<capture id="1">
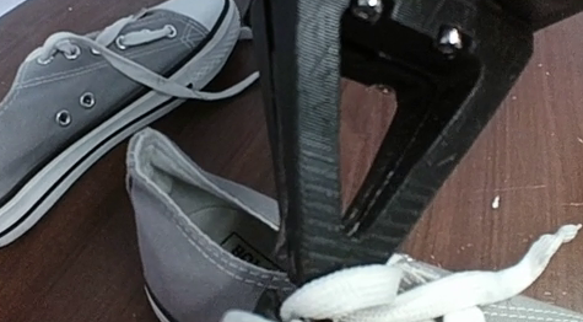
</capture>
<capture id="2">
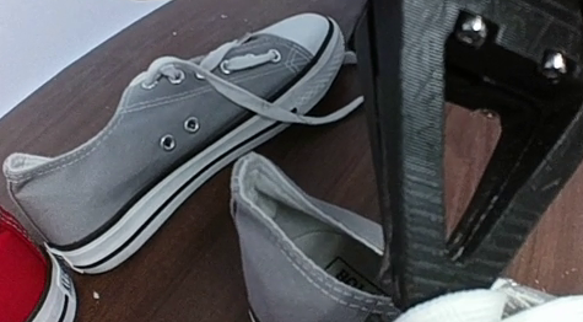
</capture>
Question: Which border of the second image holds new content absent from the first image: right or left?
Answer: Left.

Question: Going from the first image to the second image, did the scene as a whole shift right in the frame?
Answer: Yes.

